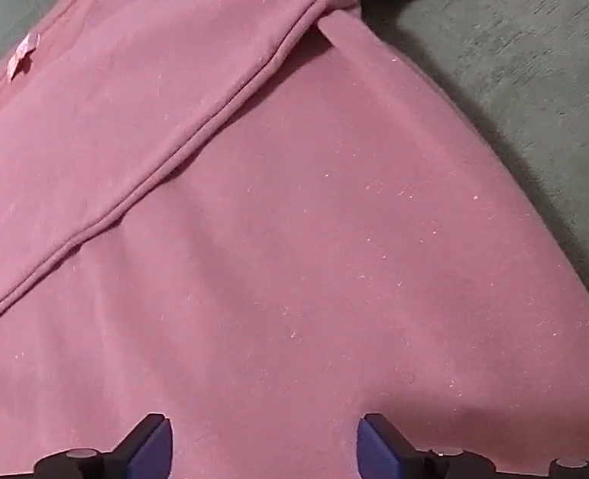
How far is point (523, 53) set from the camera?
209 millimetres

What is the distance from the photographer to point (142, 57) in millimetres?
308

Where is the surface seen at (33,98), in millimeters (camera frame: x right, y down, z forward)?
(-186, -105, 370)

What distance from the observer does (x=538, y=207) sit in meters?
0.191

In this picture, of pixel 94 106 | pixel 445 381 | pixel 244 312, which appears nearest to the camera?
pixel 445 381

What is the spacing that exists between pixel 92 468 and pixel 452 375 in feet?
0.425

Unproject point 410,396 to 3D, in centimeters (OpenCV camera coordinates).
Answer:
(4.0, 5.3, 18.7)

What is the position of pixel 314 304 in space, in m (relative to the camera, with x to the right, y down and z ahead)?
(0.008, 0.025, 0.216)

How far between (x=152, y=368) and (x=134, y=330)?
0.023 metres

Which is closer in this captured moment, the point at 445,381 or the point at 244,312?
the point at 445,381

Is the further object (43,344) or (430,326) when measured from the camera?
(43,344)

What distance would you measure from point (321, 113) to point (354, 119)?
1.7 cm

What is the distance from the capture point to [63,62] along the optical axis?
36.1 centimetres

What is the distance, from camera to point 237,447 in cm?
21.3

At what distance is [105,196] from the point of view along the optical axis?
29.0 cm

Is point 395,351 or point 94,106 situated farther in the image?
point 94,106

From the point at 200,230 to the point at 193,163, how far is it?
0.118 ft

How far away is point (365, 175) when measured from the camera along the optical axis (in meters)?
0.220

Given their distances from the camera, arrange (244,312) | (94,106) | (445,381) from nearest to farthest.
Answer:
(445,381), (244,312), (94,106)

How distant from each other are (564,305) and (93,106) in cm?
27.7

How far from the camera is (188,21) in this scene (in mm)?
295

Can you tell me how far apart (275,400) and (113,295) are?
0.107 meters

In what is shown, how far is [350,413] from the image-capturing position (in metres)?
0.196
